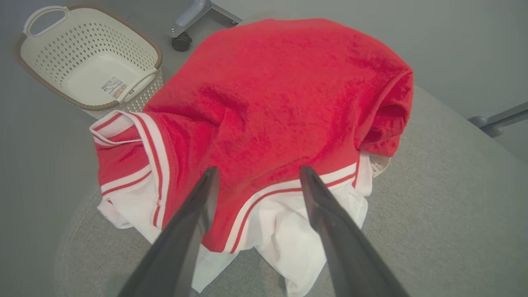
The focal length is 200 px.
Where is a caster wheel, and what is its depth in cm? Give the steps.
Location: (181, 41)
Opposite edges: (173, 47), (191, 38)
Size in pixels = √((191 − 173)² + (47 − 38)²) = 20 px
Physical size ≈ 6.6 cm
Depth = focal length × physical size / size in pixels = 200 × 6.6 / 20 = 66.0 cm
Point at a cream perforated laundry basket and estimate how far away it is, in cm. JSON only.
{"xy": [58, 54], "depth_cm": 51.1}
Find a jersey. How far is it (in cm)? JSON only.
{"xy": [267, 102], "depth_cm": 14.7}
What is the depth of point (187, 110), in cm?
16.6
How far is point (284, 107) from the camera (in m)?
0.150
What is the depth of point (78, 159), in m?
0.520
